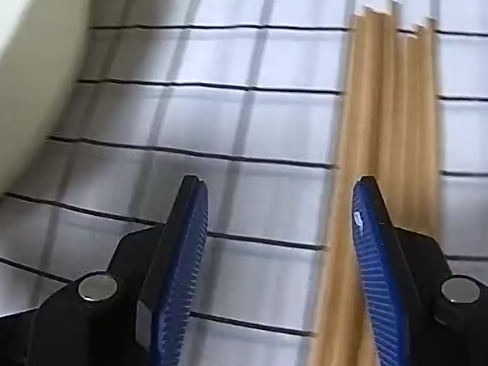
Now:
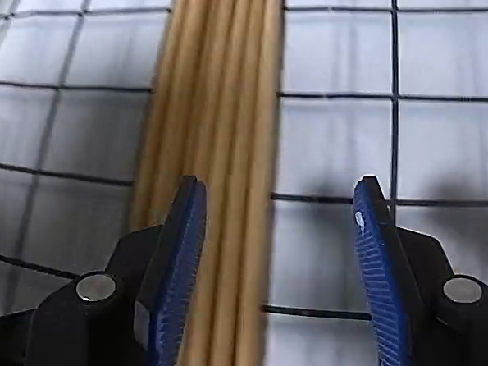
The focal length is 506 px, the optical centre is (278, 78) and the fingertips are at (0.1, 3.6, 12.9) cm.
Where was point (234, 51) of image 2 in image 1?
[402, 133]
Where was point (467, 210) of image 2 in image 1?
out of view
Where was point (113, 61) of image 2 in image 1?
[289, 137]
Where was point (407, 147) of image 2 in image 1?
out of view
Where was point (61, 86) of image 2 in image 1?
[239, 158]
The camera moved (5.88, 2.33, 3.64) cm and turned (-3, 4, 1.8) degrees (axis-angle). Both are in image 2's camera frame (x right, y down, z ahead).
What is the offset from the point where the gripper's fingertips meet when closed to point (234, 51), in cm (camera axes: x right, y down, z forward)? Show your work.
Match in image 1: (402, 133)
Lens distortion: small
With the camera's turn undone = (402, 133) rotated by (3, -4, -1.8) degrees = (366, 102)
Disparity in x = 366 - 234 = 132 px
Pixels from centre = 366 - 278 = 88 px
Depth = (focal length · move right - pixels from centre · move ahead) / disparity = (506 · 5.88 - 88 · 3.64) / 132 = (2975.28 - 320.32) / 132 = 2654.96 / 132 = 20.1 cm
Right of the camera = (x - centre x) · depth / focal length = (234 - 278) · 20.1 / 506 = -1.7 cm
Down from the camera = (y - centre y) · depth / focal length = (51 - 78) · 20.1 / 506 = -1.1 cm
From the fingertips = (right, down, depth) - fingertips = (-1.7, -1.1, 20.1) - (0.1, 3.6, 12.9) = (-1.8, -4.7, 7.2) cm
Would the fingertips close on that exact spot? no
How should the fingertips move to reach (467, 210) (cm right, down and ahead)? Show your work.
Match in image 1: out of view, so can't triangulate
Depth by eye ≈ 15.6 cm
Right of the camera ≈ 6.3 cm
Down from the camera ≈ 4.4 cm
From the fingertips = (right, down, depth) - fingertips = (6.3, 4.4, 15.6) - (0.1, 3.6, 12.9) = (6.2, 0.8, 2.7) cm
Would the fingertips close on that exact spot? no
